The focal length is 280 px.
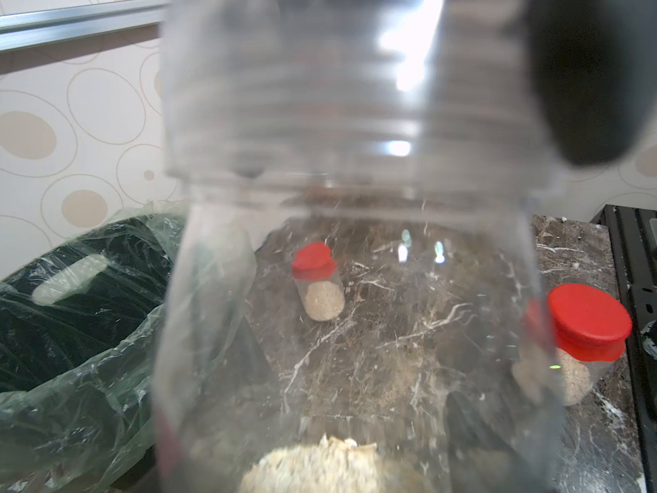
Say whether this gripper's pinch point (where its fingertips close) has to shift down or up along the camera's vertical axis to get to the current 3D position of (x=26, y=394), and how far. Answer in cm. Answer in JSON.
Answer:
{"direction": "down", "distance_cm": 2.5}

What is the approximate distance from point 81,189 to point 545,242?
812 millimetres

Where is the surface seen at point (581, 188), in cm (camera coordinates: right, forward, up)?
(52.5, 54.4, 11.3)

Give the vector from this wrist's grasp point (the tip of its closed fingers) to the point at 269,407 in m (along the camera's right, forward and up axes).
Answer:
(-0.071, 0.221, -0.120)

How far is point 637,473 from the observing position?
0.258 meters

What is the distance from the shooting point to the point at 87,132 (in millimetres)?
456

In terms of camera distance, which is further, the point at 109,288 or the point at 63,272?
the point at 109,288

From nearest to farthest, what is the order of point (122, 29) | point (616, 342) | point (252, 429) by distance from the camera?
point (252, 429), point (616, 342), point (122, 29)

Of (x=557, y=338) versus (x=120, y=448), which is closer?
(x=120, y=448)

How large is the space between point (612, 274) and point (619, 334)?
0.909ft

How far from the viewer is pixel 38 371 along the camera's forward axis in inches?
10.57

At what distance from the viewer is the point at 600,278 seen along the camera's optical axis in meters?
0.421

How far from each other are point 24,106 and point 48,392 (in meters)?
0.437

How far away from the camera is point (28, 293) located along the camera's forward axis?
270mm

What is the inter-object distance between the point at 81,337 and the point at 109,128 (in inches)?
13.31

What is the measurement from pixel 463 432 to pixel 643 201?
570 millimetres

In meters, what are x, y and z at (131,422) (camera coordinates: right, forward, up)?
(-0.131, 0.191, -0.110)

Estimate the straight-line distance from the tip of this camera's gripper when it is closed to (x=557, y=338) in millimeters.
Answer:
283

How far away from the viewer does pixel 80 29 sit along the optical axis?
400 millimetres

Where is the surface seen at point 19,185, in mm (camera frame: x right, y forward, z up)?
(-435, 410, 80)

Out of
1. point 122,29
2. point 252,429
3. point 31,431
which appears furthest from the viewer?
point 122,29

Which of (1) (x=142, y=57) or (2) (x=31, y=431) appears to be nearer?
(2) (x=31, y=431)

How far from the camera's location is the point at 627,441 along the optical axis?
0.276 meters

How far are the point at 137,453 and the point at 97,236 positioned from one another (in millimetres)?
208

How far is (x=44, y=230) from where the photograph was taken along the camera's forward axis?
440mm

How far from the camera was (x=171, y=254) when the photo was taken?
0.887 feet

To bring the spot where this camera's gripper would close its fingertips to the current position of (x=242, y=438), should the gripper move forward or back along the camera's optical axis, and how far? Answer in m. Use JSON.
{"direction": "back", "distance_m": 0.020}
